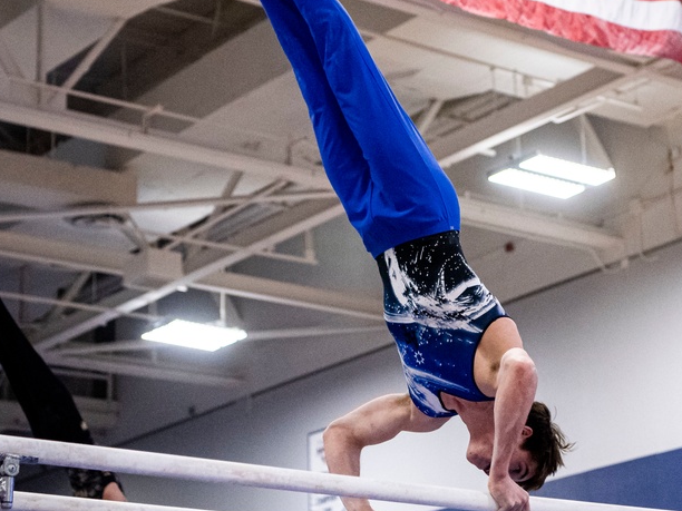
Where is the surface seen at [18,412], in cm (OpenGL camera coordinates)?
(-361, -176, -1459)

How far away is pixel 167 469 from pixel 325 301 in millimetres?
8402

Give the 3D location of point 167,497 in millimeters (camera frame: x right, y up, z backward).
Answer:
(-1839, -2567, -13886)

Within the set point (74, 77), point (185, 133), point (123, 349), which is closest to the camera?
point (74, 77)

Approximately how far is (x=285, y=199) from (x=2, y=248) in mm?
2507

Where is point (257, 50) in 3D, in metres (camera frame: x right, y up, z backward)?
(-0.55, 1.37, -8.74)

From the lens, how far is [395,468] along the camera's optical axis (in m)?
11.3

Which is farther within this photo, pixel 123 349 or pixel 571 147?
pixel 123 349

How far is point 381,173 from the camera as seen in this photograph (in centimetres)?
369

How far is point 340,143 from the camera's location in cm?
385

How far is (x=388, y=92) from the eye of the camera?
3.78 meters

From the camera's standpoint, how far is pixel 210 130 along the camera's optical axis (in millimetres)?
9311

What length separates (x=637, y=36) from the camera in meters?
5.85

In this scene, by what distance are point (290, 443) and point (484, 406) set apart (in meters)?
9.07

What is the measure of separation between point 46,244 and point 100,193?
0.96m

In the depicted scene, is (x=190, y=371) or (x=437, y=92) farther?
(x=190, y=371)

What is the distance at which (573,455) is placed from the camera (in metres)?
9.95

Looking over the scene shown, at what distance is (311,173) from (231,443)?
18.0ft

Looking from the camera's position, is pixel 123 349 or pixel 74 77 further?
pixel 123 349

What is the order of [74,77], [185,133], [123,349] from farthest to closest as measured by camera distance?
1. [123,349]
2. [185,133]
3. [74,77]

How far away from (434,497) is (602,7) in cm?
308

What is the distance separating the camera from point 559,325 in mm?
10307

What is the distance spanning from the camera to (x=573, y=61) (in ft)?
29.0
